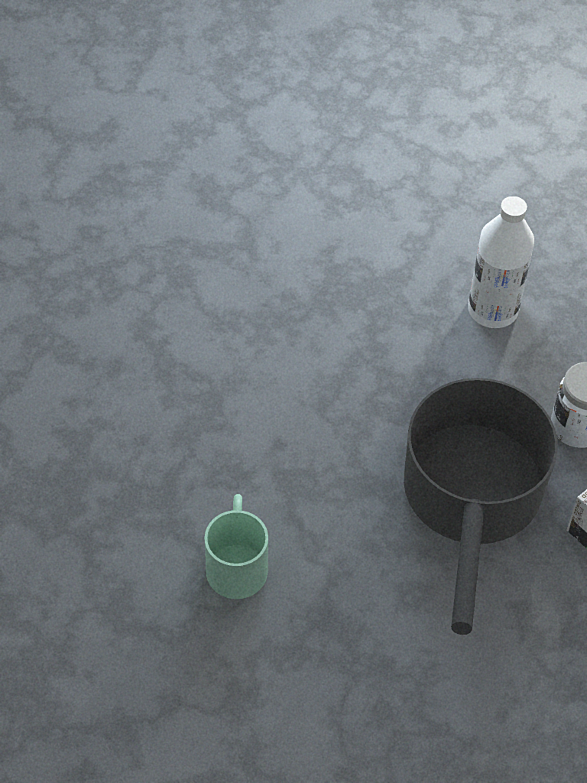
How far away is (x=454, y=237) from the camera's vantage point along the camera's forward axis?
6.979 ft

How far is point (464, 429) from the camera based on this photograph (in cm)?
195.1

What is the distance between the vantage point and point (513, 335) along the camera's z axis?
2.038 meters

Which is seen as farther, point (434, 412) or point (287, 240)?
point (287, 240)

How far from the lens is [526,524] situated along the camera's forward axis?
1.876 metres

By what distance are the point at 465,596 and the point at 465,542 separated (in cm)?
7.6

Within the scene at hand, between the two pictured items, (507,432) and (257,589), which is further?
(507,432)

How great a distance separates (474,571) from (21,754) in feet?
1.694

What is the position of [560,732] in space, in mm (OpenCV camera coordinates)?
(287, 365, 1738)

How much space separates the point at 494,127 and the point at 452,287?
292 millimetres

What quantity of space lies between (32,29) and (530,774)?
1.279 meters

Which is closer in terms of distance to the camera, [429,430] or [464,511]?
[464,511]

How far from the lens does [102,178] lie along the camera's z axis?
2172mm

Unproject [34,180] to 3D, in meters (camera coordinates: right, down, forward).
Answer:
(-0.346, -0.283, 2.168)

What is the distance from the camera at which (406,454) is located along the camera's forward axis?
187.1cm

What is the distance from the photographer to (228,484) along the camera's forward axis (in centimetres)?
190.5

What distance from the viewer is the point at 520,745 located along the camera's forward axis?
5.670 ft
